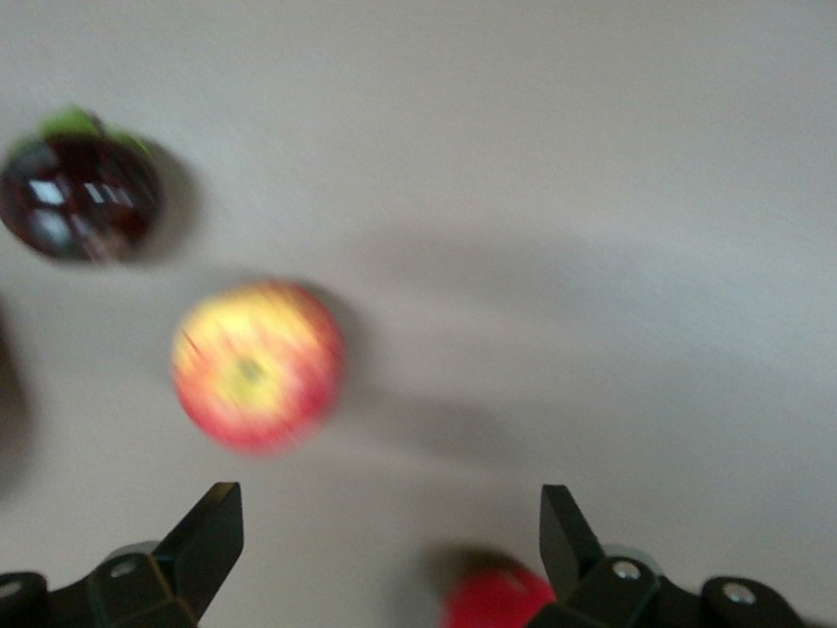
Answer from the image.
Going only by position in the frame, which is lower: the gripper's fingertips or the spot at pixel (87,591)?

the spot at pixel (87,591)

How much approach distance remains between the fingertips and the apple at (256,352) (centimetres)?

4 centimetres

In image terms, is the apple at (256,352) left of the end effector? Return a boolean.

true

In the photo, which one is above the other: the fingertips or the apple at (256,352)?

the apple at (256,352)

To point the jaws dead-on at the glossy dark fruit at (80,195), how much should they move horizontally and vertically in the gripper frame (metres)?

left: 0.12 metres, then up: 0.11 metres

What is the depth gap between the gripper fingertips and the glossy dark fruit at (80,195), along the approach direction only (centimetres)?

4 centimetres

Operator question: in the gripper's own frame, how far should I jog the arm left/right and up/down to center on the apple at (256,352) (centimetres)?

left: 6 centimetres, then up: 5 centimetres

